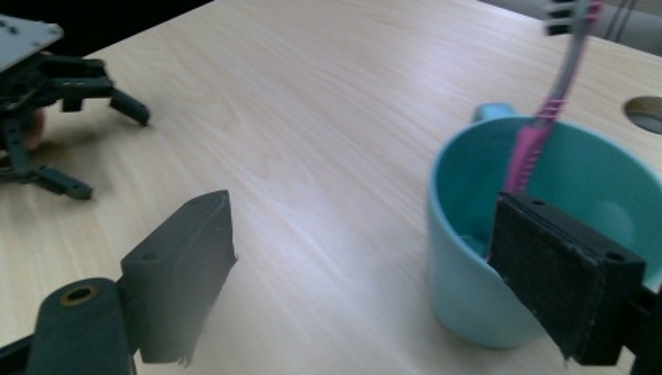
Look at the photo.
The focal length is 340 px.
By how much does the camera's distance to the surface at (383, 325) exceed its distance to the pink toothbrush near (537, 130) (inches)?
~2.2 inches

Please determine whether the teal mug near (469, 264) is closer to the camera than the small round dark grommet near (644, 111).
Yes

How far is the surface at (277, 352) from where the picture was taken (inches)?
~8.0 inches

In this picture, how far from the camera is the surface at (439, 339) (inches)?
~7.7 inches

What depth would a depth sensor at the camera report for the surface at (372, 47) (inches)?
~15.5 inches

